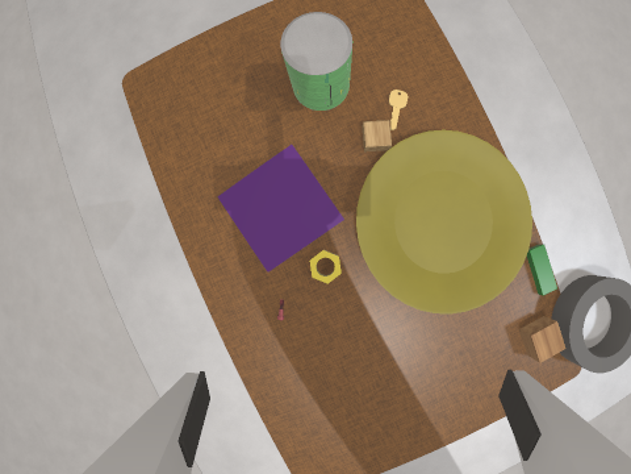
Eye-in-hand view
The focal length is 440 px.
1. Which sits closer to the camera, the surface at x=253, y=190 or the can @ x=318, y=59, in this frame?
can @ x=318, y=59
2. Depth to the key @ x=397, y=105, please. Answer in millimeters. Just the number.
481
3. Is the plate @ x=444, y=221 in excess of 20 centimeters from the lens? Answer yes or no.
Yes
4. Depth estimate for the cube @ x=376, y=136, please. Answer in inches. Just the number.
18.0
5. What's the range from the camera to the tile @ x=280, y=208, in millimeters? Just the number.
488
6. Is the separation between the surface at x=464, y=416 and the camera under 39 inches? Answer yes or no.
Yes
